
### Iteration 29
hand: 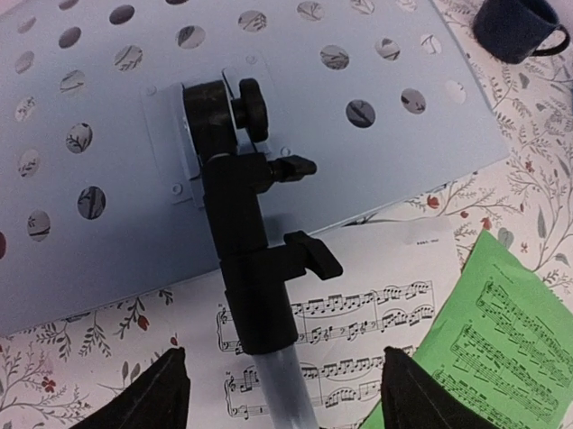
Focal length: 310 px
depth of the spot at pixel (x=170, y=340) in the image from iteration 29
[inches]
approx. 7.3 in

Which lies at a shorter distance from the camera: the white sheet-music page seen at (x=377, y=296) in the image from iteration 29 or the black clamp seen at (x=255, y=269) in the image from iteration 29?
the black clamp


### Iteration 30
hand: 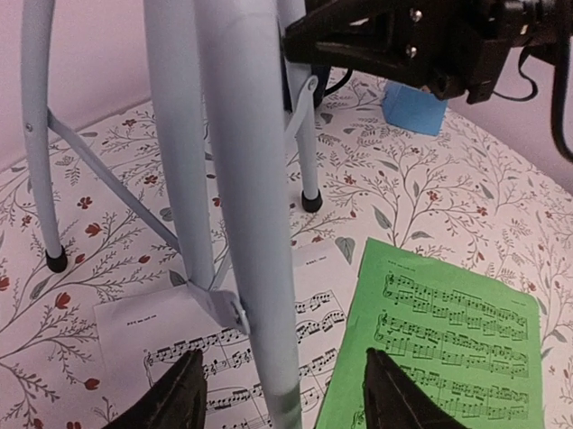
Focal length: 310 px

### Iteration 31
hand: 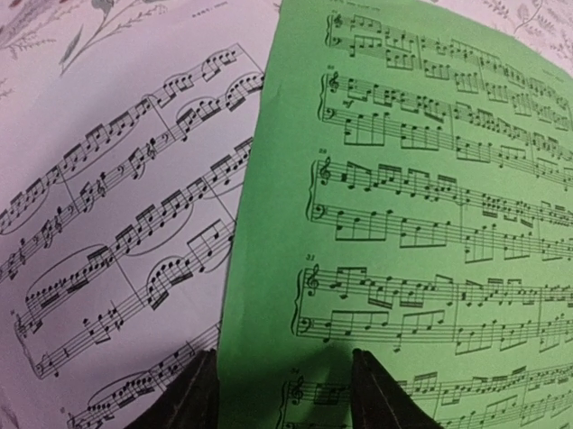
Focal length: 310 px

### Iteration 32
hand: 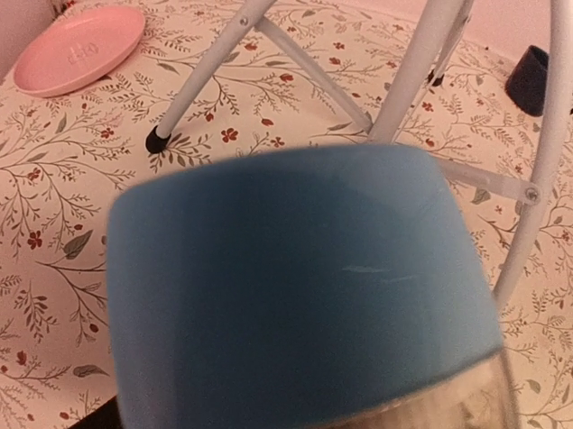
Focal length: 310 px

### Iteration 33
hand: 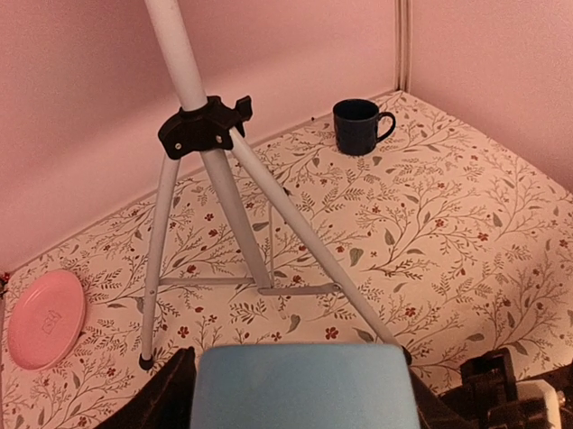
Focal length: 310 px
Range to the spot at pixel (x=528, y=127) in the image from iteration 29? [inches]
approx. 10.1 in

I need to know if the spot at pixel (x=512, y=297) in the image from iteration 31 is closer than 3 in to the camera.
nope

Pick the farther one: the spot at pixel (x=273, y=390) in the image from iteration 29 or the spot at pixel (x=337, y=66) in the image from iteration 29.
the spot at pixel (x=337, y=66) in the image from iteration 29

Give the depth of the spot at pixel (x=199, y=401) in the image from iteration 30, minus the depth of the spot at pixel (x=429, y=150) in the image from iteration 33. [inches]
-19.1 in

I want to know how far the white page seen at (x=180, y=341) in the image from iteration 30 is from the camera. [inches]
approx. 7.8 in

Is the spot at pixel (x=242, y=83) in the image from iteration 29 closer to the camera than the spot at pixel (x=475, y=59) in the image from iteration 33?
yep

